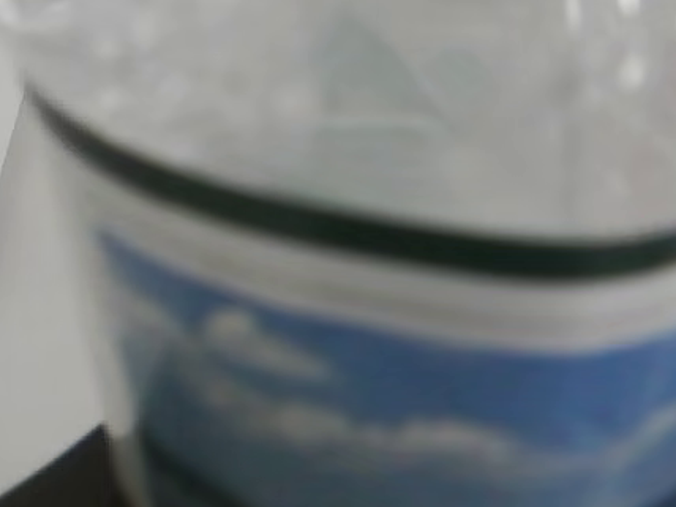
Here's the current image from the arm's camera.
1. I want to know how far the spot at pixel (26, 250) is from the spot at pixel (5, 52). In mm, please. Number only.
119
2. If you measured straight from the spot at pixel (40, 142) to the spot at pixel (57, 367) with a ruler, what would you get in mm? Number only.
136
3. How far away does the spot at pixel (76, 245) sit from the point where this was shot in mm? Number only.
442
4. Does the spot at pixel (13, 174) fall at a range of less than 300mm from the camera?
Nope
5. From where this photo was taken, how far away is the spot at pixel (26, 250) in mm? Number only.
445
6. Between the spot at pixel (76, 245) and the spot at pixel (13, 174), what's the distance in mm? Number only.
62
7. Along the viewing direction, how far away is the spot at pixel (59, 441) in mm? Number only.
401
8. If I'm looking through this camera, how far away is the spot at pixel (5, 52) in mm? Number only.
464
